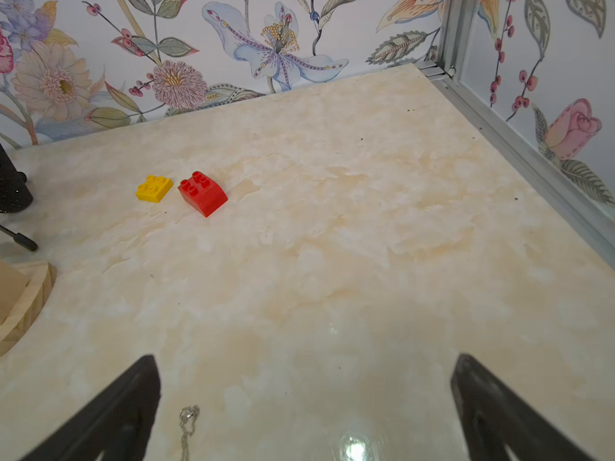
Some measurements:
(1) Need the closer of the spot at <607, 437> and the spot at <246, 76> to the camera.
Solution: the spot at <607, 437>
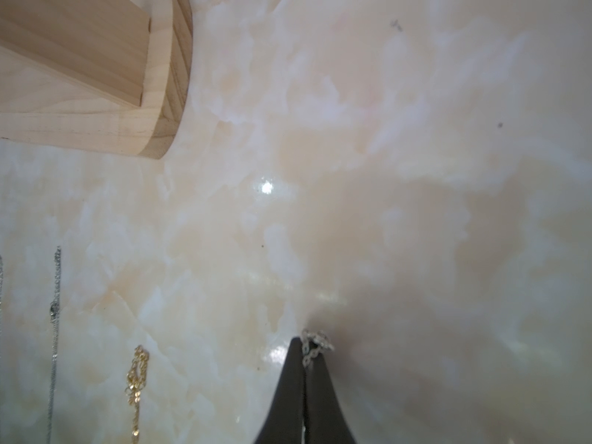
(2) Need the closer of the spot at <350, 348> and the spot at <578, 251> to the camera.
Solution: the spot at <578, 251>
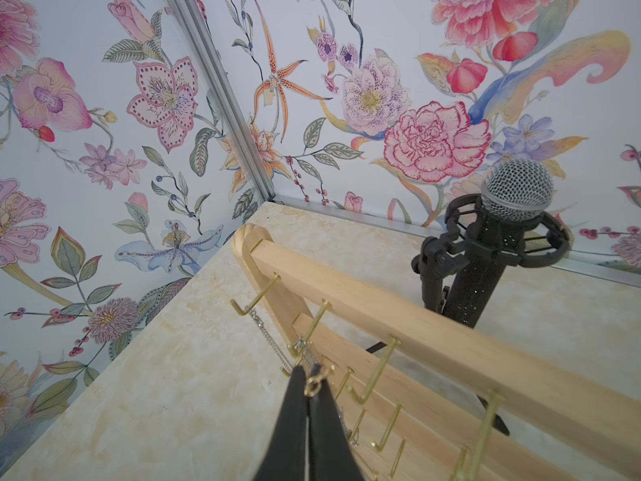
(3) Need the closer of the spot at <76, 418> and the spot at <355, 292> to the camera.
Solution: the spot at <355, 292>
